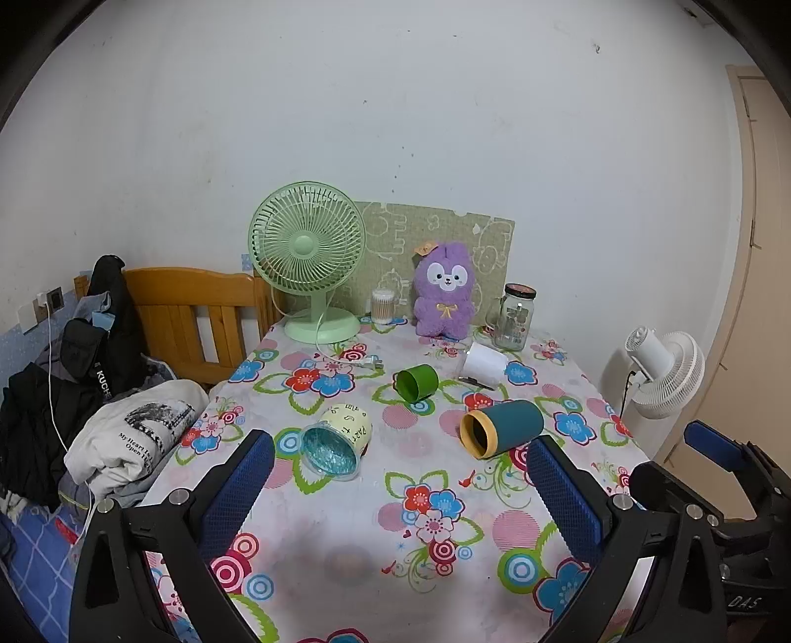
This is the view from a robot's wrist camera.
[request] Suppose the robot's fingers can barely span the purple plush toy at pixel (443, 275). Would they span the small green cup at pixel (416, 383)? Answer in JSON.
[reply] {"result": "yes"}
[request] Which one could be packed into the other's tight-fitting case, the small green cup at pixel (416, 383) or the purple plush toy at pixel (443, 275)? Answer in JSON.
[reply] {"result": "the small green cup"}
